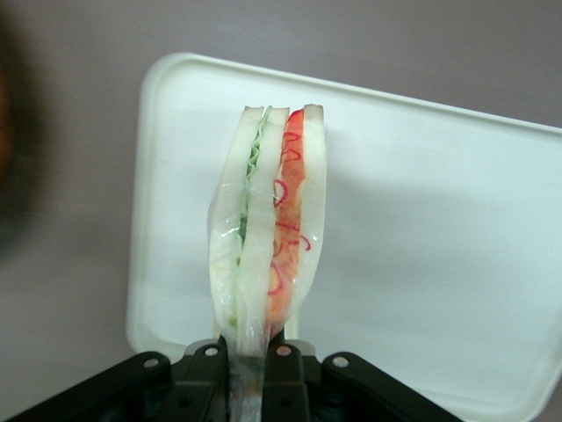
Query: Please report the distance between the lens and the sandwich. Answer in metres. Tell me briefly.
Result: Looks like 0.147 m.
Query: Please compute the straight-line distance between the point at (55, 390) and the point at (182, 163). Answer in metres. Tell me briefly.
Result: ~0.275 m
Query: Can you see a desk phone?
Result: nope
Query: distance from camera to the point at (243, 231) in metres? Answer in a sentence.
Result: I'd estimate 0.154 m.
